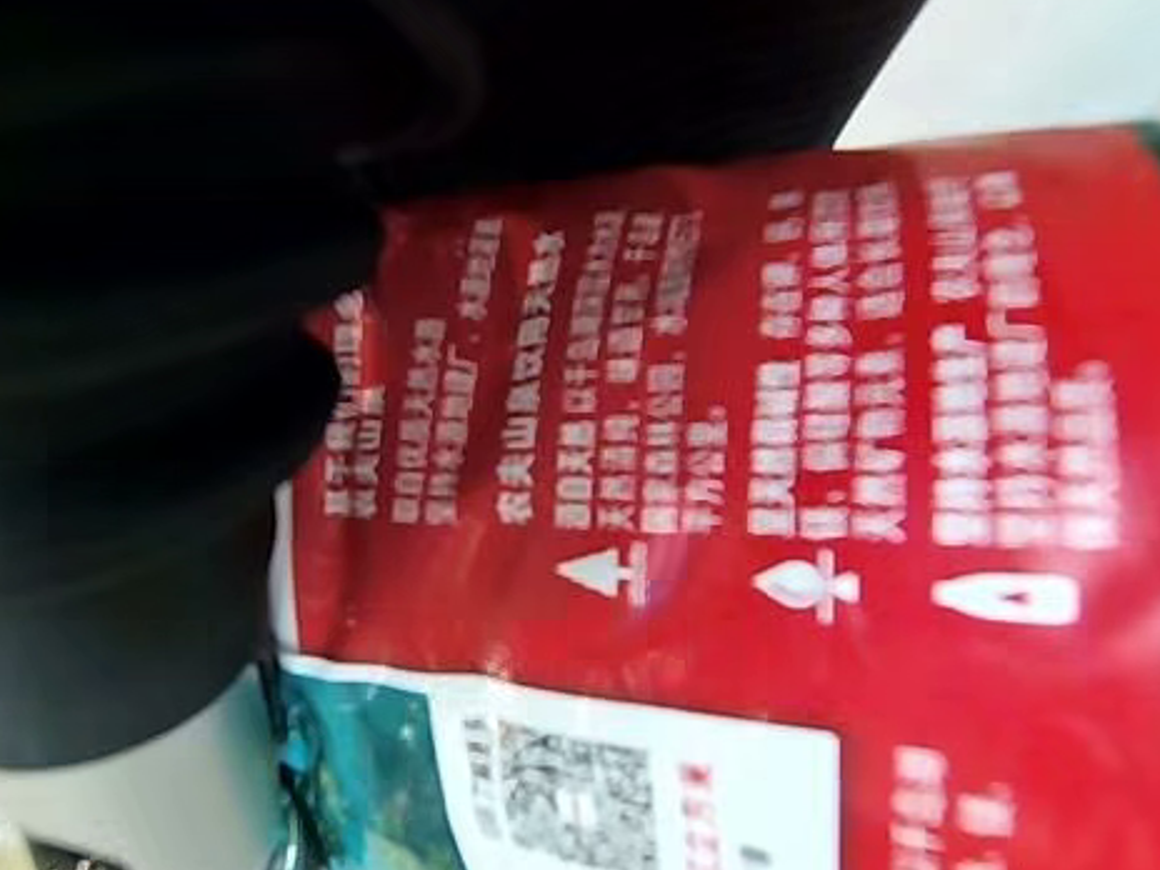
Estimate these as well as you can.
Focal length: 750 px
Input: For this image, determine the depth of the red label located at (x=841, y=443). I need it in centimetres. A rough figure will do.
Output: 6 cm.
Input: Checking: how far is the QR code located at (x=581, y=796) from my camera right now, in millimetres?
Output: 63 mm.
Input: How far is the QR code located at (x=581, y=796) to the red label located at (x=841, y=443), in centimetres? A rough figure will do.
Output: 4 cm.
